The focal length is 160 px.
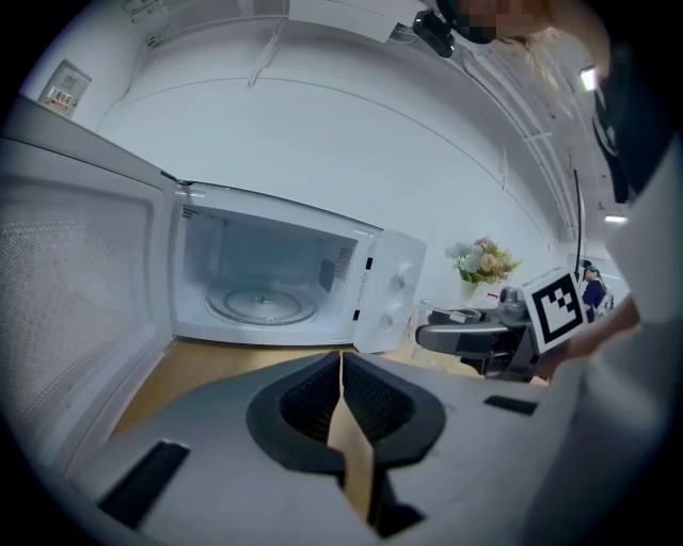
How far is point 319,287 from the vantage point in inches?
17.29

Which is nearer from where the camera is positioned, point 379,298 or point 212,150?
point 379,298

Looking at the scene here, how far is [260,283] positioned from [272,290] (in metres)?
0.056

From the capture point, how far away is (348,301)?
29.6cm

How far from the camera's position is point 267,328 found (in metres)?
0.254

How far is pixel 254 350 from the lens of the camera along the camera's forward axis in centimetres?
25.2

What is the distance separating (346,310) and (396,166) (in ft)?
3.789

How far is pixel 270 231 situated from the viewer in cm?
45.5

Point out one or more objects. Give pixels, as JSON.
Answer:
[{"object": "glass turntable", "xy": [261, 306]}]

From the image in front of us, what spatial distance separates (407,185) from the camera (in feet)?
3.405

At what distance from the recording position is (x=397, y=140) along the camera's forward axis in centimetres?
97.3

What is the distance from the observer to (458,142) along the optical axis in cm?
108.9

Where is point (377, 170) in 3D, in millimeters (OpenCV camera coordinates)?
(255, -694, 973)

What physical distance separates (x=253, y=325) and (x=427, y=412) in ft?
0.898

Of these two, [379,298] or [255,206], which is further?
[379,298]

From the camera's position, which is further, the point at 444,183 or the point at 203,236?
the point at 444,183

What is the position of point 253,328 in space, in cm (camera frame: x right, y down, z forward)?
(-14.3, 9.5, 24.2)

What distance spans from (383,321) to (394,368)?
223mm
